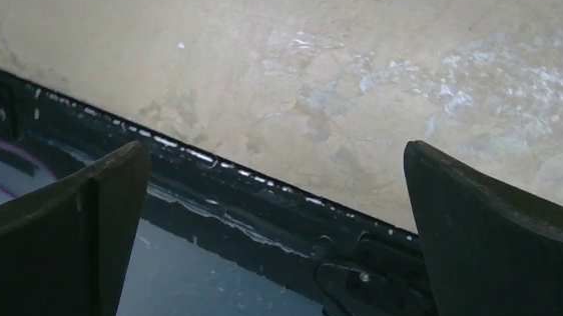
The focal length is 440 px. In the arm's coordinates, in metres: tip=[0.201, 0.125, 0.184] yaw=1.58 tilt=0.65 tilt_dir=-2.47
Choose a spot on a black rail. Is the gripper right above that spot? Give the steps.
Black rail: pixel (249, 177)
Where the gripper would land: (387, 35)
Gap right in the picture ≈ -0.111 m
Gap up in the picture ≈ -0.142 m
Picture right, in the arm's axes = (cos(yaw), sin(yaw)) = (cos(1.58), sin(1.58)) = (-0.009, 1.000)
Picture up, in the arm's axes = (-sin(yaw), cos(yaw)) = (-1.000, -0.009)
Move = gap right × picture right + gap up × picture up = -0.111 × (-0.009, 1.000) + (-0.142) × (-1.000, -0.009) = (0.143, -0.110) m
New position = tip + move = (0.201, 0.125) + (0.143, -0.110) = (0.344, 0.015) m
Length of the move = √(0.143² + (-0.110)²) = 0.180 m
Lined up (within 0.02 m)? 0.180 ≥ 0.02, so no
